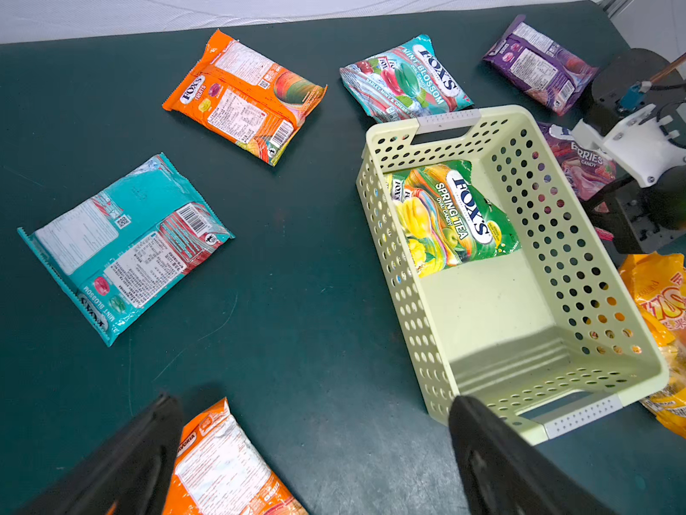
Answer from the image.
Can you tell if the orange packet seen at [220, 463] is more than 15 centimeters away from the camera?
yes
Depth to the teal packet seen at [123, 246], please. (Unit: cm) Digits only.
26.6
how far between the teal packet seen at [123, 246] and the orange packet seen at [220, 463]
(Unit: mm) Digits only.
208
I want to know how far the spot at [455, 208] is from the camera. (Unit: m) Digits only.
0.359
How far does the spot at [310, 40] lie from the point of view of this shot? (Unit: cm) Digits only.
41.8
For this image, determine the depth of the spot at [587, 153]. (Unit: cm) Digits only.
41.5
